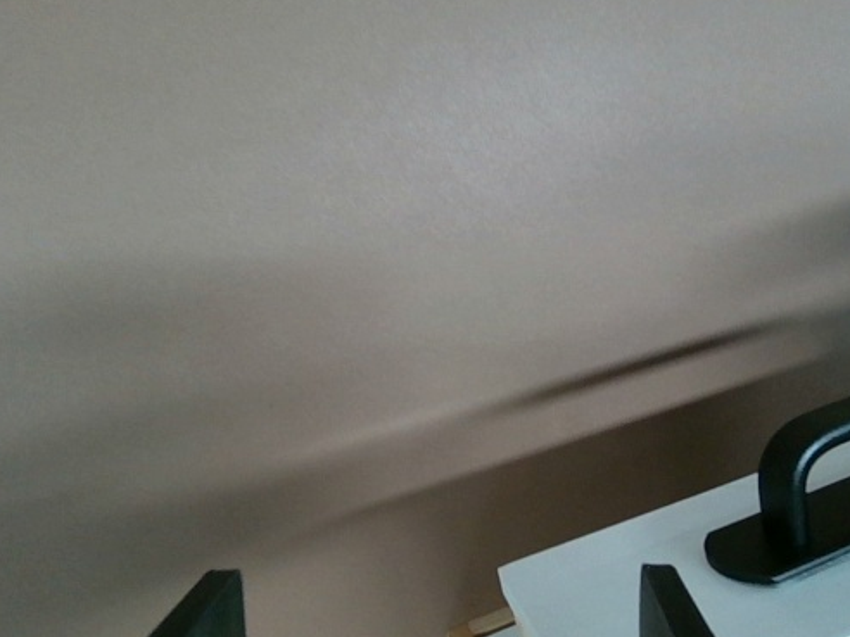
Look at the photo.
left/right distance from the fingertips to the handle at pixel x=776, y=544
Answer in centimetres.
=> Right by 10.5 centimeters.
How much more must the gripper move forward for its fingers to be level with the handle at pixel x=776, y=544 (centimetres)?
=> 5.3 centimeters.
